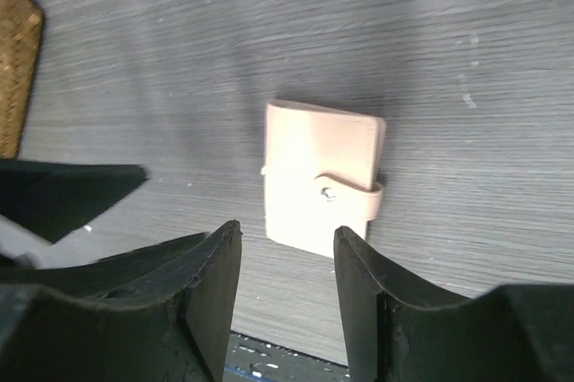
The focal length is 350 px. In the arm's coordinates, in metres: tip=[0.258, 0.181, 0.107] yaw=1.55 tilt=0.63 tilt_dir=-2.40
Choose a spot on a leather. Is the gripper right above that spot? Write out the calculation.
Leather: pixel (323, 194)
Where the gripper would land: (344, 173)
Offset right in the picture: about -0.012 m
Offset up in the picture: about -0.016 m
Picture right, in the arm's axes = (cos(yaw), sin(yaw)) = (cos(1.55), sin(1.55)) = (0.021, 1.000)
Picture up, in the arm's axes = (-sin(yaw), cos(yaw)) = (-1.000, 0.021)
Move = offset right * picture right + offset up * picture up = -0.012 * (0.021, 1.000) + (-0.016) * (-1.000, 0.021) = (0.016, -0.012) m
Goal = tip + move = (0.258, 0.181) + (0.016, -0.012) = (0.274, 0.169) m
Distance to move = sqrt(0.016^2 + (-0.012)^2) = 0.02000 m
Lined up (within 0.02 m)? 0.02000 >= 0.02, so no
